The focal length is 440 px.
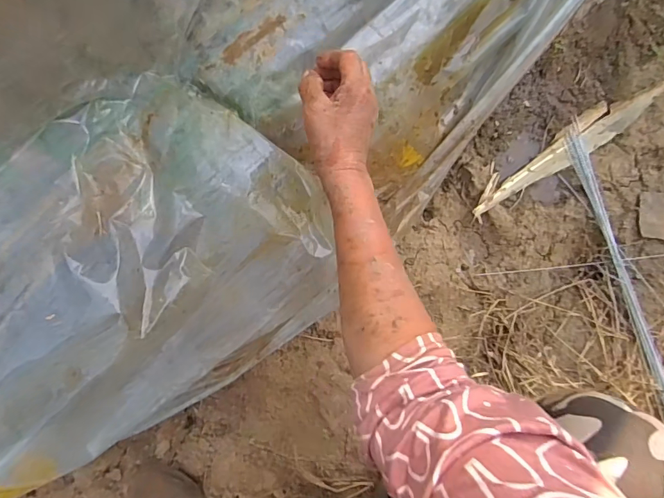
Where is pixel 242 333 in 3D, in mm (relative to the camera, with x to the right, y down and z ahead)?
(-99, 94, 489)

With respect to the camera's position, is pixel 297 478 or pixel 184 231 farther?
pixel 297 478

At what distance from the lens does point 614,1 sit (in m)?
0.685

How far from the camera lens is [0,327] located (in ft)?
1.368

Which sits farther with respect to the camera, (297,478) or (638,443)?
(297,478)

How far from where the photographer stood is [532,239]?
66.0cm

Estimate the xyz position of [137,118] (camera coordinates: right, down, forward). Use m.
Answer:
(-0.213, -0.143, 0.478)

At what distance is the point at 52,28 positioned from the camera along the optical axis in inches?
13.88

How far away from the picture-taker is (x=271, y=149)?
47.7cm

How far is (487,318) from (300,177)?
36.2cm

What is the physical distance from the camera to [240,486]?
624 millimetres

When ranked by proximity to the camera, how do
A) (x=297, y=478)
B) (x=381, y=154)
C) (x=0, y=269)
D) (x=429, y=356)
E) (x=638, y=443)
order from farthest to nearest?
(x=297, y=478) > (x=381, y=154) > (x=0, y=269) > (x=429, y=356) > (x=638, y=443)

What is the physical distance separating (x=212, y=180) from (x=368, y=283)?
216 mm

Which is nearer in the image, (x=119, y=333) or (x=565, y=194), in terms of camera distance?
(x=119, y=333)

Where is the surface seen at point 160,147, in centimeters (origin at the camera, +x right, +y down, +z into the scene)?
(-18.7, -11.1, 47.5)

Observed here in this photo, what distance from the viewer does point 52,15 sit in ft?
1.132

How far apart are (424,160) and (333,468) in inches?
17.85

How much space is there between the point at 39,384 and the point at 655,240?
83.6cm

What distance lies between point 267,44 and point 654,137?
0.621m

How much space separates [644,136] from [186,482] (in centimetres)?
85.4

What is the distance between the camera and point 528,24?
1.943 ft

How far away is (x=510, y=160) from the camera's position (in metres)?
0.668

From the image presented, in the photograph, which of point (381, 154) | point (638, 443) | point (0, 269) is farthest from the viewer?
point (381, 154)
